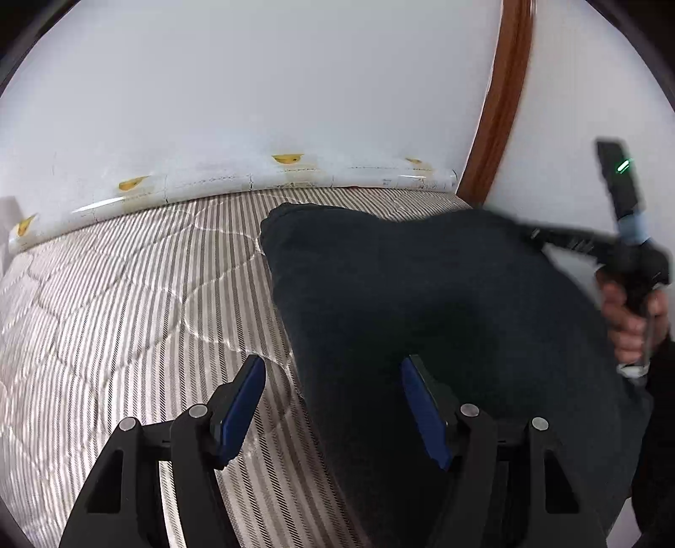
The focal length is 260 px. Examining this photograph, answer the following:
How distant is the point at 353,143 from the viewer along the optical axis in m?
0.408

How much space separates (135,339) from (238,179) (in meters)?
0.272

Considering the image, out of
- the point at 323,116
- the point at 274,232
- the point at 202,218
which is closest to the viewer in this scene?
the point at 274,232

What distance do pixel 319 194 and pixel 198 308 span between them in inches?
10.32

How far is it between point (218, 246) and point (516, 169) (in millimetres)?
592

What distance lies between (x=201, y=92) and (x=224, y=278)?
29.5cm

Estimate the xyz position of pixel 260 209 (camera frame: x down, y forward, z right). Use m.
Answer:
(-0.108, 0.325, -0.099)

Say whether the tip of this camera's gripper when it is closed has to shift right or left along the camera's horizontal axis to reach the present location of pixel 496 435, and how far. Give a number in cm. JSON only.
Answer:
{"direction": "right", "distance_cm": 4.9}

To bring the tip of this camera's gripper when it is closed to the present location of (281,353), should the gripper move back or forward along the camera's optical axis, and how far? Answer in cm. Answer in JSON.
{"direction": "forward", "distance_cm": 5.1}

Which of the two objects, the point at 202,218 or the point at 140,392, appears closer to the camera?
the point at 140,392

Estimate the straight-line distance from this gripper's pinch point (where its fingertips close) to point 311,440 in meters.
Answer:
0.060

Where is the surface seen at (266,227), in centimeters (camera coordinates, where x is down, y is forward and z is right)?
(-6.5, 25.7, -7.0)

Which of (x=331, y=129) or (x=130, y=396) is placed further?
(x=331, y=129)

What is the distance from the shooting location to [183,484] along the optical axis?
4.2cm

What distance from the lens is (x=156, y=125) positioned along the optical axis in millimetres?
261

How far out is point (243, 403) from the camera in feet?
0.277

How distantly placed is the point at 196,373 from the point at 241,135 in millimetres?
354

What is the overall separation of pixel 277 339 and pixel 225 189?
10.40 inches

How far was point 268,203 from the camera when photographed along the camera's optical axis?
0.340 metres

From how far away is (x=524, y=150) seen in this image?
38.0cm

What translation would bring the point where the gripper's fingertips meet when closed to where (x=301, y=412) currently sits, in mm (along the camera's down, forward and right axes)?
(43, 22, -21)

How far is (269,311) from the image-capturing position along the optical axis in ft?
0.676

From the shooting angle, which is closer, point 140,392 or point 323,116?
point 140,392

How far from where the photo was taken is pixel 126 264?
0.717 ft

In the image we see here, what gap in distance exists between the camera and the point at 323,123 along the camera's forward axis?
1.202 feet

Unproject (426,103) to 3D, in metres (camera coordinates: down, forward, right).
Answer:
(-0.360, 0.380, 0.178)

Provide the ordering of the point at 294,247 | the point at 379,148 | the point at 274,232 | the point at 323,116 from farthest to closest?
the point at 379,148, the point at 323,116, the point at 274,232, the point at 294,247
